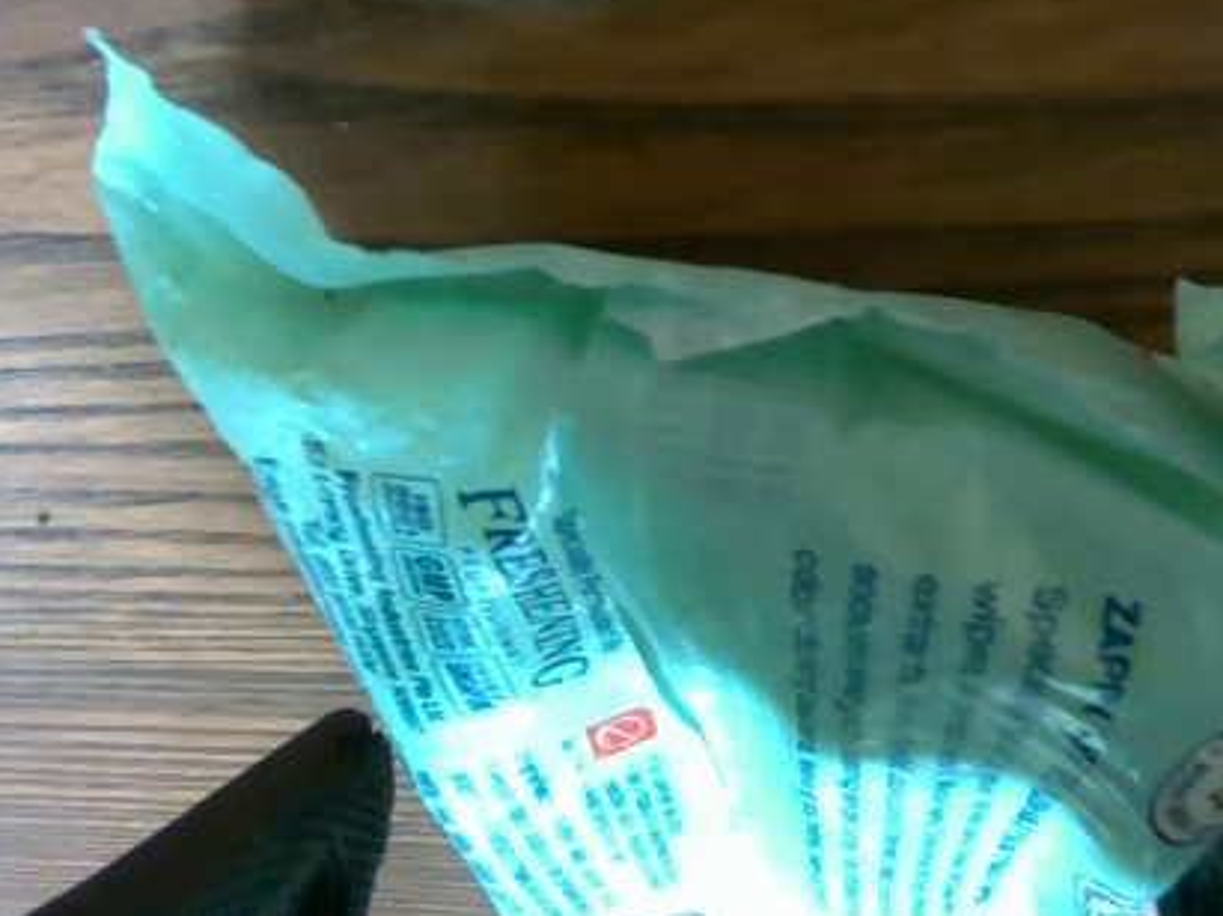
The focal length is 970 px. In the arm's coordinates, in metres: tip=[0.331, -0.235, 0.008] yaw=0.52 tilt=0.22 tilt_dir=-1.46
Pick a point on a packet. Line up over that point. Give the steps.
Packet: at (861, 599)
Where the gripper would land: (747, 765)
Error right in the picture ≈ 0.008 m
Error up in the picture ≈ 0.038 m
Picture right, in the arm's axes = (cos(yaw), sin(yaw)) = (cos(0.52), sin(0.52)) = (0.868, 0.497)
Picture up, in the arm's axes = (-sin(yaw), cos(yaw)) = (-0.497, 0.868)
Move = error right × picture right + error up × picture up = 0.008 × (0.868, 0.497) + 0.038 × (-0.497, 0.868) = (-0.012, 0.037) m
Target = tip + move = (0.331, -0.235) + (-0.012, 0.037) = (0.319, -0.198) m
Length of the move = √((-0.012)² + 0.037²) = 0.039 m
Lined up before moving (within 0.02 m)? 0.039 ≥ 0.02, so no
